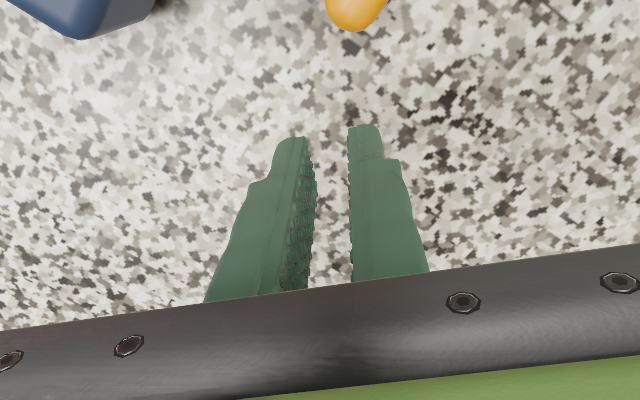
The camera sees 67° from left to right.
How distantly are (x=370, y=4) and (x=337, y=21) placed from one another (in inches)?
0.46

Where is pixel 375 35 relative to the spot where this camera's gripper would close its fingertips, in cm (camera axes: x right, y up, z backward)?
(1.9, 5.3, -1.6)

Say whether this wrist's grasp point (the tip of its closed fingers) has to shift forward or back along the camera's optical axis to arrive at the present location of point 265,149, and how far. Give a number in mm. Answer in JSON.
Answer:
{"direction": "forward", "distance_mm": 41}

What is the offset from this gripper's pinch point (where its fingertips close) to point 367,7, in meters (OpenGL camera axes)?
(0.010, 0.044, 0.037)

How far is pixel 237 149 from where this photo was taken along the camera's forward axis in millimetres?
227

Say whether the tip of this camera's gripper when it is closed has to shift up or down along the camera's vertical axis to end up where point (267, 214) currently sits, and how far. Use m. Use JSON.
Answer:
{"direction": "down", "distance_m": 0.019}

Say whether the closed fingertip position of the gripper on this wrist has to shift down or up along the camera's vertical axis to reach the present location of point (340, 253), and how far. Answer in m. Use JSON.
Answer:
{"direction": "down", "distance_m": 0.043}

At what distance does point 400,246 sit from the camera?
0.333ft

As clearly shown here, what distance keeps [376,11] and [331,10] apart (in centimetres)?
1.4

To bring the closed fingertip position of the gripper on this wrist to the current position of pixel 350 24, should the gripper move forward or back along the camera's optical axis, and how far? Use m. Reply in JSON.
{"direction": "back", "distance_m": 0.033}

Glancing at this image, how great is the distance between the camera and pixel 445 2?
0.19m

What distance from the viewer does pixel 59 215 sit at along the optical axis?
0.812ft

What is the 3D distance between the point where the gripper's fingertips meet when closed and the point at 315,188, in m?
0.01

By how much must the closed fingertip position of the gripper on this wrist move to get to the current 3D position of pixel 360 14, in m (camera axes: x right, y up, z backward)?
(0.008, 0.042, 0.036)

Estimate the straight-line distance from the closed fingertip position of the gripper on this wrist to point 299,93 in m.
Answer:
0.04

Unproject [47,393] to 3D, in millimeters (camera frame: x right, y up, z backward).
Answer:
(-39, -27, -68)

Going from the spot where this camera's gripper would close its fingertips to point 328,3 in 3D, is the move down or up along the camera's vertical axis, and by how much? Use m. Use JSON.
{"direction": "up", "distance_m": 0.046}

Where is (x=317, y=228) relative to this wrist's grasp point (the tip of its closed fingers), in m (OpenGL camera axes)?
(-0.006, -0.030, -0.060)

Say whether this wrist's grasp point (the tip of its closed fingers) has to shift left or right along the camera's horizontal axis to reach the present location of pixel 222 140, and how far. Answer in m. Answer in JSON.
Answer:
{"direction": "left", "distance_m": 0.050}
